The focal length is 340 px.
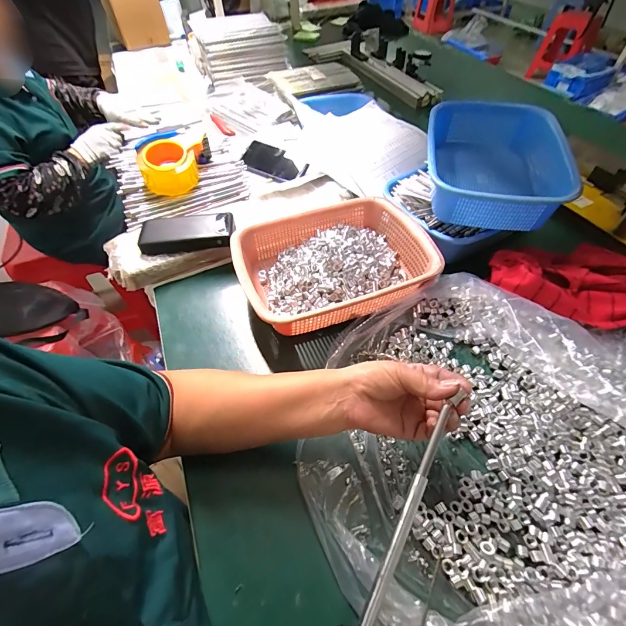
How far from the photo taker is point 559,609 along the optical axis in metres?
0.298

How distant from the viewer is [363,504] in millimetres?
366

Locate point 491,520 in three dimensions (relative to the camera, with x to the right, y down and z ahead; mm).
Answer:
(186, 216, 350)

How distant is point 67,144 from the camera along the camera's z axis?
0.806 metres

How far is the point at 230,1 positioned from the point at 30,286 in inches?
56.33

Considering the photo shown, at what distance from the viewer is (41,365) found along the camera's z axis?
21.8cm

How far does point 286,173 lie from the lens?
73.5 centimetres

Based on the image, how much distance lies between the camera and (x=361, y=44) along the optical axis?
1147 mm

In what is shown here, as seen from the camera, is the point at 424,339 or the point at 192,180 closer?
the point at 424,339

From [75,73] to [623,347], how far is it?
4.888 feet

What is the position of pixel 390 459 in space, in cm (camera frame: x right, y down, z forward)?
(9.1, 17.2, 39.2)

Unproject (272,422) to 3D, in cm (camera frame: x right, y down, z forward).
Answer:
(-4.1, 11.2, 34.4)

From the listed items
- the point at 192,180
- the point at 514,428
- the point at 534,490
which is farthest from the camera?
the point at 192,180

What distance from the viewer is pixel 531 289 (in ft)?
1.478

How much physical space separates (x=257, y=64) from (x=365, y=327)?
95.5 cm

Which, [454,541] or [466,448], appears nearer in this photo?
[454,541]

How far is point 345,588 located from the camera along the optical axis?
30.9 centimetres

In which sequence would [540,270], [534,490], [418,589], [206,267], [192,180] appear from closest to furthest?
[418,589]
[534,490]
[540,270]
[206,267]
[192,180]

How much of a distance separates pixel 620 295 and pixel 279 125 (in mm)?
812

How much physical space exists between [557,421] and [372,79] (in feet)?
3.676

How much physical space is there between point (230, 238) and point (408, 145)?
1.459ft

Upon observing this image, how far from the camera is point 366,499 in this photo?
0.369 metres
